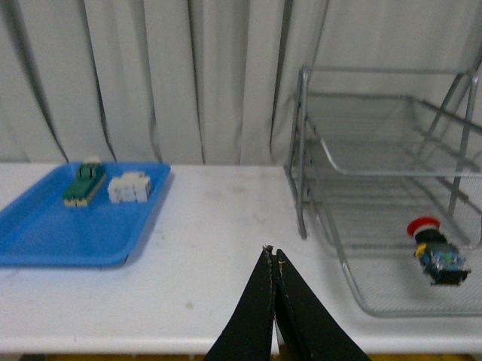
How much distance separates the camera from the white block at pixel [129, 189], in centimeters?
About 58.0 cm.
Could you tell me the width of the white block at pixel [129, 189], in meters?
I'd estimate 0.081 m.
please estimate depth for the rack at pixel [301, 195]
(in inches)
It's 20.3 in away.
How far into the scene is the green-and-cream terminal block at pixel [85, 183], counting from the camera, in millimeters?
About 606 mm.
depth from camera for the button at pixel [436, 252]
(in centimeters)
31.8 cm, roughly.
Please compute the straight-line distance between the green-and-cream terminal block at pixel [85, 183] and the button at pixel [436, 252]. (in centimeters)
roughly 60.2 cm
